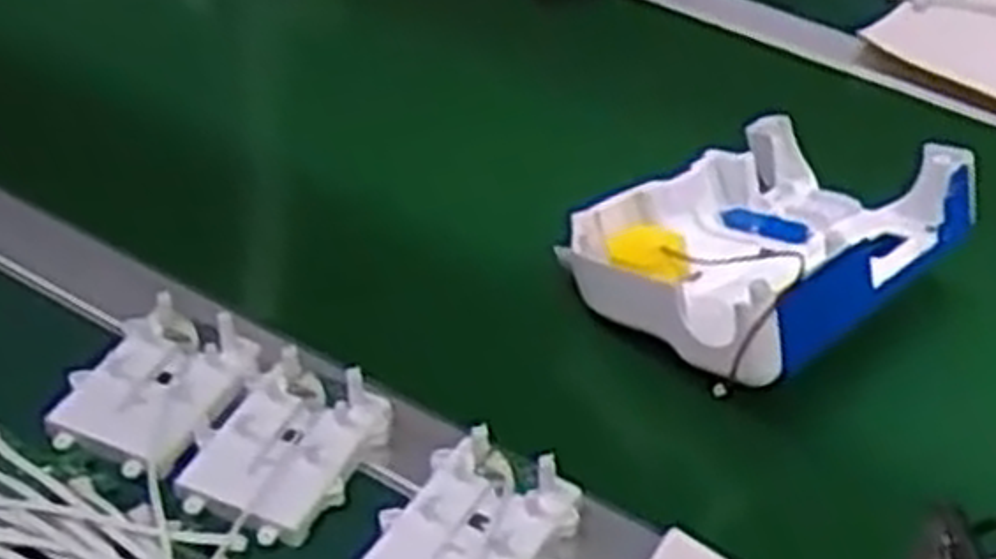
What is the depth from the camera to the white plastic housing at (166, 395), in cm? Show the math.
Opposite edges: (228, 311), (101, 456)
Physical span across the line of sight ~ 8.5 cm
Apparent span = sqrt((228 - 101)**2 + (456 - 311)**2) = 193 px
Focal length ~ 1390 px
Depth = focal length * physical span / apparent span = 1390 * 8.5 / 193 = 61.2 cm
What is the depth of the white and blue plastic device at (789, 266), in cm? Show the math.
Opposite edges: (618, 325), (969, 151)
Physical span across the line of sight ~ 20.6 cm
Apparent span = sqrt((969 - 618)**2 + (325 - 151)**2) = 392 px
Depth = focal length * physical span / apparent span = 1390 * 20.6 / 392 = 73.0 cm
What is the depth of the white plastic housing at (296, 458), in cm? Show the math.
Opposite edges: (360, 370), (221, 518)
Physical span across the line of sight ~ 9.0 cm
Apparent span = sqrt((360 - 221)**2 + (518 - 370)**2) = 203 px
Depth = focal length * physical span / apparent span = 1390 * 9.0 / 203 = 61.6 cm
